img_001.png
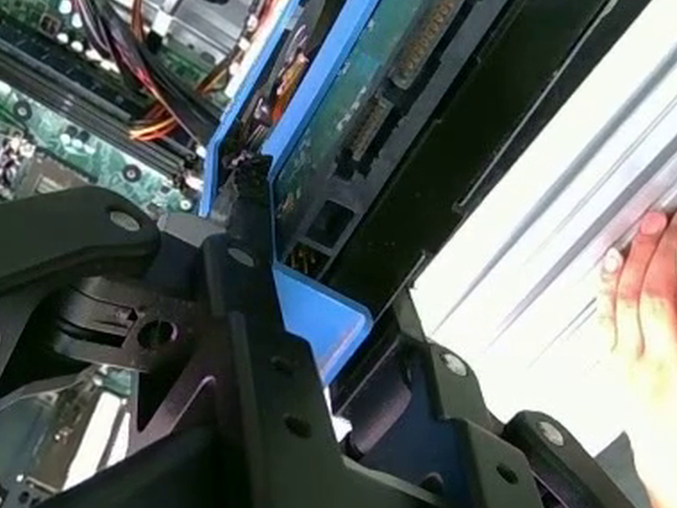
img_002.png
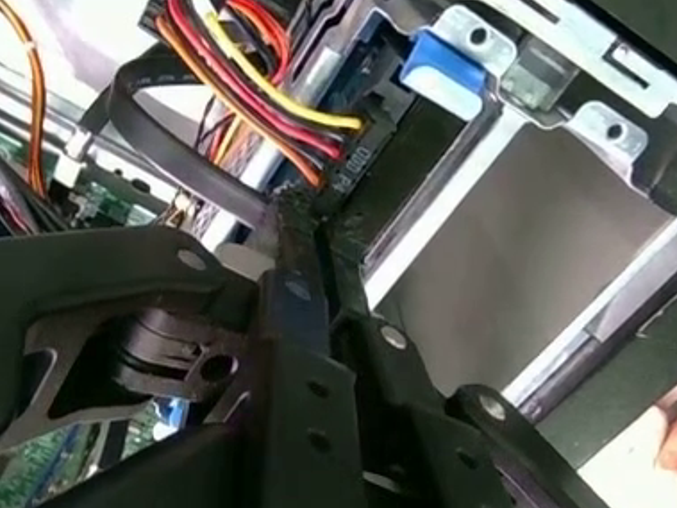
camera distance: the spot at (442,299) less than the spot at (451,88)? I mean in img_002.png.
No.
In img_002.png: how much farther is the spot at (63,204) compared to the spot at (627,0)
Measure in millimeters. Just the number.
134
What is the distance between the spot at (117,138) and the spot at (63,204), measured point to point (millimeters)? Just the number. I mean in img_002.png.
52
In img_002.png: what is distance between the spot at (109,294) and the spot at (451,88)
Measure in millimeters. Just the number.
82
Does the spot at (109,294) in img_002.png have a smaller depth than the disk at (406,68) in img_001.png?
Yes.
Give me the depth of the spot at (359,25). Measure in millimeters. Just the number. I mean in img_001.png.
132
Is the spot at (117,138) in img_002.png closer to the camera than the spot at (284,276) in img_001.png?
No.
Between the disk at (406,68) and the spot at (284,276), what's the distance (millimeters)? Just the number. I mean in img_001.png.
40
